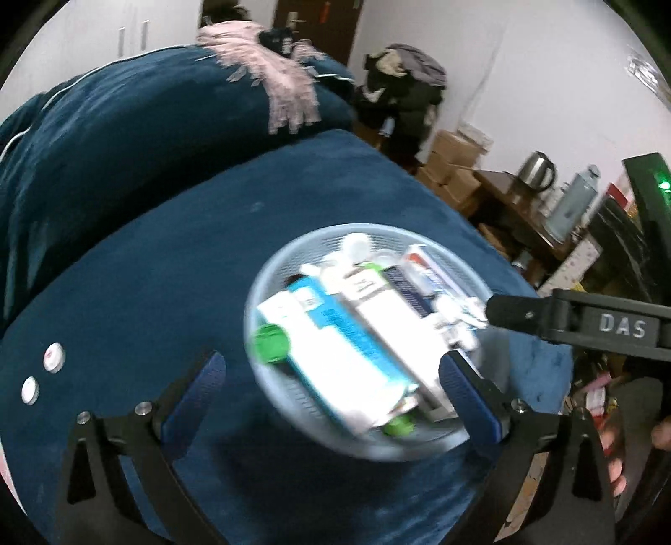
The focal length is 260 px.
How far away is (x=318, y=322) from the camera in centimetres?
19.3

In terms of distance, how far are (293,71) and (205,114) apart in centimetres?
27.0

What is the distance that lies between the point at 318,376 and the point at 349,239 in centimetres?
18.1

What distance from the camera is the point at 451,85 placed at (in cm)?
124.3

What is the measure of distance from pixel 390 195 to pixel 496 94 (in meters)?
1.40

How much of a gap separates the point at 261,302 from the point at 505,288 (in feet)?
1.25

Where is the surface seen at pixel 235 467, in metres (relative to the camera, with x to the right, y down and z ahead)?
(-0.093, 0.175, 0.181)

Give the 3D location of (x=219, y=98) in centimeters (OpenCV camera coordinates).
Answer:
(-22.4, -35.2, 37.5)

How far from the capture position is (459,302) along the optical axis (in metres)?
0.24

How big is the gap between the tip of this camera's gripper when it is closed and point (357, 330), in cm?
5.8

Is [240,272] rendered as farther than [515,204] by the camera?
No

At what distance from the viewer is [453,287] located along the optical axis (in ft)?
0.84

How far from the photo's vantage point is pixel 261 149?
0.53m

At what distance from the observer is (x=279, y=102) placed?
47.3 cm

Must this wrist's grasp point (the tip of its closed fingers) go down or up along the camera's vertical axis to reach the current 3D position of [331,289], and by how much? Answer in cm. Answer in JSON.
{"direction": "up", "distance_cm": 2.7}

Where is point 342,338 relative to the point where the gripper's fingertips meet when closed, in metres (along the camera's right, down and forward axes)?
(0.006, 0.008, 0.054)

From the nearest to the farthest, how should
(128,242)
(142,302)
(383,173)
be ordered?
1. (142,302)
2. (128,242)
3. (383,173)

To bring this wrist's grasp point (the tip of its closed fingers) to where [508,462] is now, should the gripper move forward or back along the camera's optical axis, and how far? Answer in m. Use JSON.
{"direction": "back", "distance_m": 0.088}

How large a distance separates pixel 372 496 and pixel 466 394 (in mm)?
182

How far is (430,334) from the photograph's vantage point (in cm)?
18.3

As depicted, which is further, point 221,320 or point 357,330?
point 221,320

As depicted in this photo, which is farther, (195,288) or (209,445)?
(195,288)

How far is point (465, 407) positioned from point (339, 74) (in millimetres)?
847

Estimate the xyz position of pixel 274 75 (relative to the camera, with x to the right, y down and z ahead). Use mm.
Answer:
(-136, -462, 439)

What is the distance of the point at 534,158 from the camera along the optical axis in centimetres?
91.8

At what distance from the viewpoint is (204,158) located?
42.0 cm

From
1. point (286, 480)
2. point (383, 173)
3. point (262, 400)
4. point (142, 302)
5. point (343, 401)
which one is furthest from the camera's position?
point (383, 173)
